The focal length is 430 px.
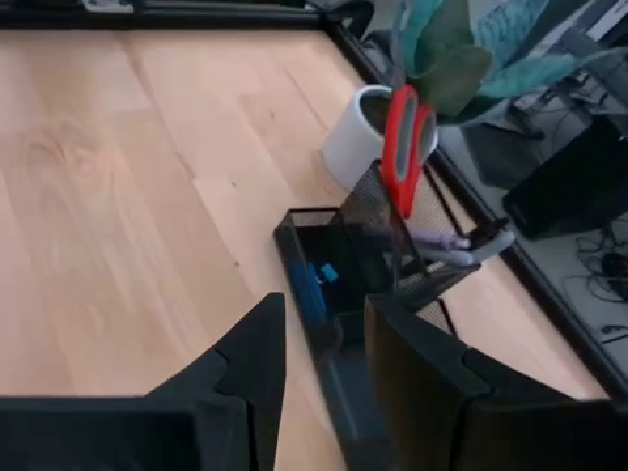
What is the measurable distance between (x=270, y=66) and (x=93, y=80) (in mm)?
210

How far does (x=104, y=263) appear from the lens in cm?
29.7

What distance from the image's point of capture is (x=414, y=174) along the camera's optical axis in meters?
0.330

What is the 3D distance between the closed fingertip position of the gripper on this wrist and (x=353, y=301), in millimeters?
257

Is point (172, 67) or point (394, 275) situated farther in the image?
point (172, 67)

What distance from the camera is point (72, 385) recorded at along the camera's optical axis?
0.816 ft

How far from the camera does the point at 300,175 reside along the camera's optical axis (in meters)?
0.433

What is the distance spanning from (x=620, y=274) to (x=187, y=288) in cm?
253.1

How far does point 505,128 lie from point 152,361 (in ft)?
9.150

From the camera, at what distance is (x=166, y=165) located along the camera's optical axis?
369 mm

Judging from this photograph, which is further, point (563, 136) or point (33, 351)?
point (563, 136)

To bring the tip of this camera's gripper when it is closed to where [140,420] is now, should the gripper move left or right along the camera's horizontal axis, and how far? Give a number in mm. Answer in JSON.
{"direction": "left", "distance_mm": 16}

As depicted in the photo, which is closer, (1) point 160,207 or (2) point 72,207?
(2) point 72,207

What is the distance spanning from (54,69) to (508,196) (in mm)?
2181

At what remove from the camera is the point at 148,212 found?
13.20 inches

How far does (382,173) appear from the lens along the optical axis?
12.12 inches

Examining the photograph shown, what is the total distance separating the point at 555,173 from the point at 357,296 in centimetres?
197.8

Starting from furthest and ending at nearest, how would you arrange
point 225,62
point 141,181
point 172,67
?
point 225,62, point 172,67, point 141,181

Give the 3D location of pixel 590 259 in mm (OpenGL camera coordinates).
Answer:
(1413, -125, -2254)

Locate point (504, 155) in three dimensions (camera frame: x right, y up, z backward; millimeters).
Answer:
(1066, 453, -2451)

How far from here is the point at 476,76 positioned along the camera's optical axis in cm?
29.8

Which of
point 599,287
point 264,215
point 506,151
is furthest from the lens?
point 506,151

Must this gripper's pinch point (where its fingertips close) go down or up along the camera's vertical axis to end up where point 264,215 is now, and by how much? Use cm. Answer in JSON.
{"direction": "up", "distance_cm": 3.8}

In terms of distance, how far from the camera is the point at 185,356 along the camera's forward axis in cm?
28.8

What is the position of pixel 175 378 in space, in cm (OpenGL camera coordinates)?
(-2.1, -2.2, -6.2)

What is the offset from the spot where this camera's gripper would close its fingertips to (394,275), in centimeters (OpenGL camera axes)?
(5.8, -1.1, -21.3)

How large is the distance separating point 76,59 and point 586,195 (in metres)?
2.058
